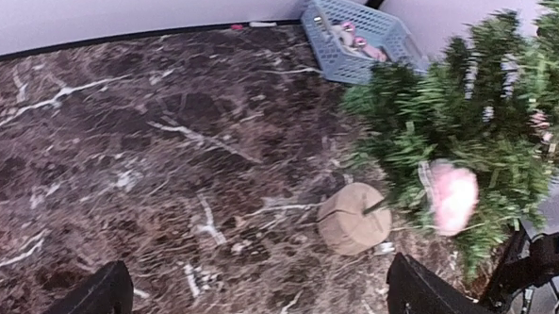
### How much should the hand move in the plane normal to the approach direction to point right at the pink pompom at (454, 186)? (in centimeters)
right: 15.2cm, down: 5.2cm

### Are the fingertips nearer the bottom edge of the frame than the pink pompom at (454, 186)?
yes

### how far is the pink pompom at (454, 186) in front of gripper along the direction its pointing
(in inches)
4.2in

